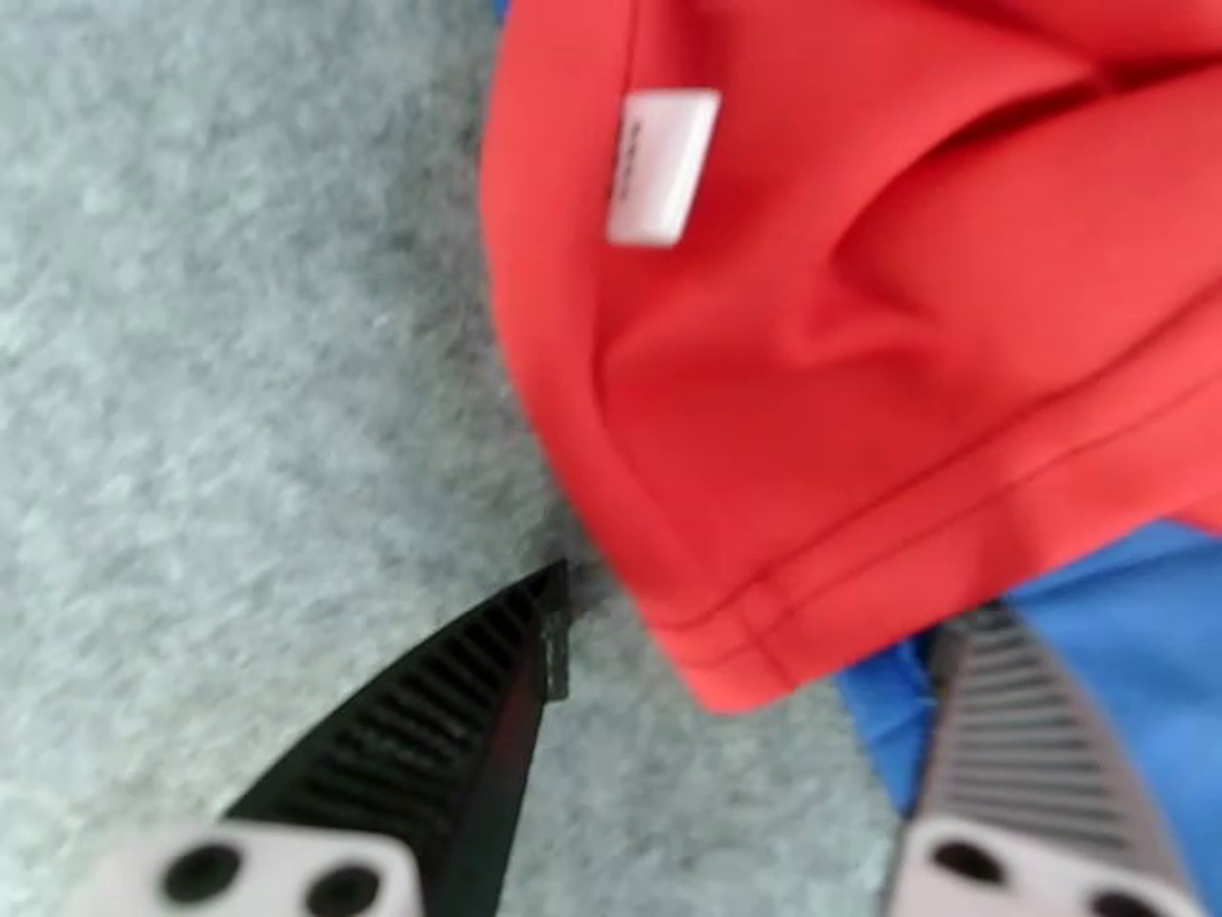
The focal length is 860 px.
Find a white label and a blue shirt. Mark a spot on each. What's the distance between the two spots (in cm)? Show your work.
White label: pixel (663, 167), depth ≈ 10.4 cm
Blue shirt: pixel (1146, 595), depth ≈ 11.4 cm
Offset across the image ≈ 8.3 cm
Depth offset = 11.4 − 10.4 = 1.0 cm
Total distance = √(offset across the image² + depth offset²) = √(8.3² + 1.0²) = 8.4 cm
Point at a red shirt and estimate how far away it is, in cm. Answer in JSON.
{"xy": [860, 285], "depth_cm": 10.7}
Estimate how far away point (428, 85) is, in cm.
11.9
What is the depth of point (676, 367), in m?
0.11
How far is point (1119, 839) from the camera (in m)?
0.08
